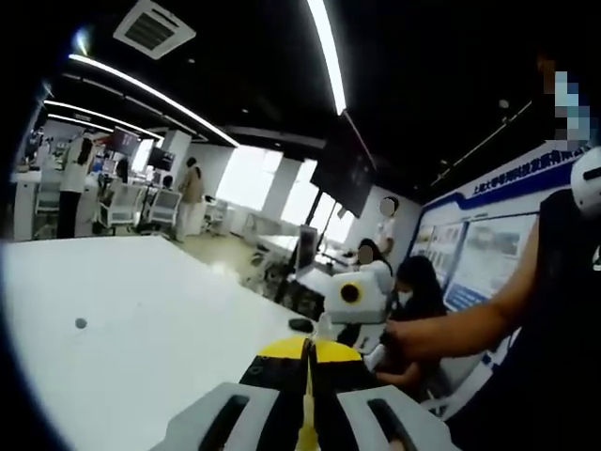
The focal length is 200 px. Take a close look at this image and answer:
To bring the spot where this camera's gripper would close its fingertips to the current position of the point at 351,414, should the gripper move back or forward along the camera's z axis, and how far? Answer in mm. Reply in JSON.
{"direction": "back", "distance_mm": 79}

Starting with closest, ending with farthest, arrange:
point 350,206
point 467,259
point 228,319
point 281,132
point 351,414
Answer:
point 351,414, point 228,319, point 350,206, point 467,259, point 281,132

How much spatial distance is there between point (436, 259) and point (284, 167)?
4.068 meters

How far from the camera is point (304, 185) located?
4722mm

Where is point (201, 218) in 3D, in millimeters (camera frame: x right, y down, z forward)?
(-2317, -577, 3744)

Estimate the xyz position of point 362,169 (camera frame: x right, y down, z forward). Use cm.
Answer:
(28.5, -41.4, 100.4)

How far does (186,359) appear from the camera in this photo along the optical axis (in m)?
0.333

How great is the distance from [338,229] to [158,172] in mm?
3935

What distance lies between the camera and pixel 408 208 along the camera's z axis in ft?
13.420

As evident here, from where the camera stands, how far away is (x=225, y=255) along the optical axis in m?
3.492

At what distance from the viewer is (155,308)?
0.428 metres

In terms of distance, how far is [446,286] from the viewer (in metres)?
1.893

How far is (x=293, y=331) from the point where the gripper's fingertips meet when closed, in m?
0.591

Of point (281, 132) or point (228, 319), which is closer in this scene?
point (228, 319)

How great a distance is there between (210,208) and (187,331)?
433.8cm

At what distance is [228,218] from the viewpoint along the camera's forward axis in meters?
4.451

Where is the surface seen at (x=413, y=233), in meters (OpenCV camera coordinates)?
(2.262, -0.268, 3.960)

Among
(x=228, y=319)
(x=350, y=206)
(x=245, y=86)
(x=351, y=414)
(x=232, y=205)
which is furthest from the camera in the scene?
(x=232, y=205)

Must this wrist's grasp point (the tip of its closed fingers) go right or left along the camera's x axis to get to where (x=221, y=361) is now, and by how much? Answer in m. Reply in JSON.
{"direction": "left", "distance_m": 0.213}

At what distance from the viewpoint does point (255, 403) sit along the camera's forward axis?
1.96 inches

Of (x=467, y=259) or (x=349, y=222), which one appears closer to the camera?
(x=467, y=259)

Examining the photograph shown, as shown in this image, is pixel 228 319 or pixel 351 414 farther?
pixel 228 319

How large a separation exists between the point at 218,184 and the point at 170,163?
2.406 m

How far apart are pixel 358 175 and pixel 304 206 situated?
3.803 metres

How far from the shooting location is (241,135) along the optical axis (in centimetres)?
428.9

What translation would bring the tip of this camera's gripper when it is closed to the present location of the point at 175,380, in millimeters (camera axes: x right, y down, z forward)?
(-271, 221, 137)
